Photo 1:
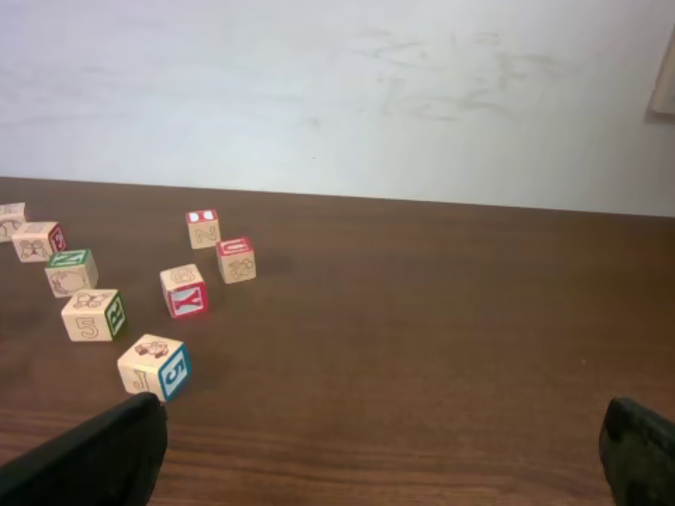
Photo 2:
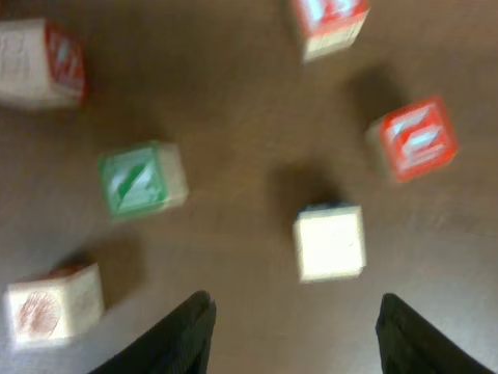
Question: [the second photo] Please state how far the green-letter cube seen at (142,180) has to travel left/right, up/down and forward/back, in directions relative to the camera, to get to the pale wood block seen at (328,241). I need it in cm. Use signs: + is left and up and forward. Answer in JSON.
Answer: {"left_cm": -9, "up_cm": -3, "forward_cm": 0}

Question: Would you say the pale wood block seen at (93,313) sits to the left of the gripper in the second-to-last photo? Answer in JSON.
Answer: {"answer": true}

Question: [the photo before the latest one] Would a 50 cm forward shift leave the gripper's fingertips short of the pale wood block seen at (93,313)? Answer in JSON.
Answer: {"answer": false}

